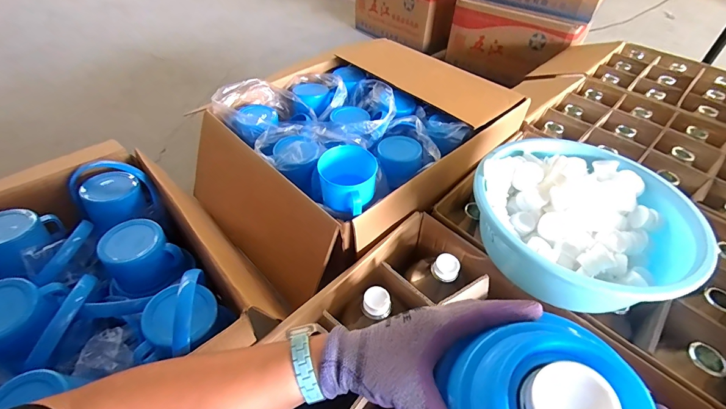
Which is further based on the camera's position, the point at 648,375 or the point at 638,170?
the point at 638,170

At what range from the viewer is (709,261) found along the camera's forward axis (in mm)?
523

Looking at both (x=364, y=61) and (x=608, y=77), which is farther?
(x=608, y=77)

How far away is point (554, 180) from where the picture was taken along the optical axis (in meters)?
0.653

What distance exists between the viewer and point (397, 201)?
0.721 metres

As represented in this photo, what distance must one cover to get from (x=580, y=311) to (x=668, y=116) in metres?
0.882

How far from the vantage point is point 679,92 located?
1217mm

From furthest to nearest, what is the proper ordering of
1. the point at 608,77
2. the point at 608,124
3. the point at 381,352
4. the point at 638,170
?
the point at 608,77 → the point at 608,124 → the point at 638,170 → the point at 381,352

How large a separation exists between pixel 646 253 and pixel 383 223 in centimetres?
46.4

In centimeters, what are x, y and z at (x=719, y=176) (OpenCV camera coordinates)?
(89.5, -7.1, 90.6)

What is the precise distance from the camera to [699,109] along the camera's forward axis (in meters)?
1.162

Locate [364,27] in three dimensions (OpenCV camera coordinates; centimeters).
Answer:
(1.0, -116.0, 236.9)

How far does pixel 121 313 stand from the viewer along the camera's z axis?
0.567 m

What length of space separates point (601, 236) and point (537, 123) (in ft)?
1.944

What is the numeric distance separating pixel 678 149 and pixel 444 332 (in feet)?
3.599

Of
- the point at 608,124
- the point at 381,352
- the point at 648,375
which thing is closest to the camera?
the point at 381,352

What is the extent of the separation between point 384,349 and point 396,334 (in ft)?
0.056

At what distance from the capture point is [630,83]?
1.286m

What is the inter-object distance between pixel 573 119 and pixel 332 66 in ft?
2.486

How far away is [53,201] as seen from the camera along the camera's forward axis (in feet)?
2.427

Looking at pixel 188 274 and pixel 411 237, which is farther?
pixel 411 237

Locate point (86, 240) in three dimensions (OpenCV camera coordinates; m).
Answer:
(-0.517, 0.068, 0.674)

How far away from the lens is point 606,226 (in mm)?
638
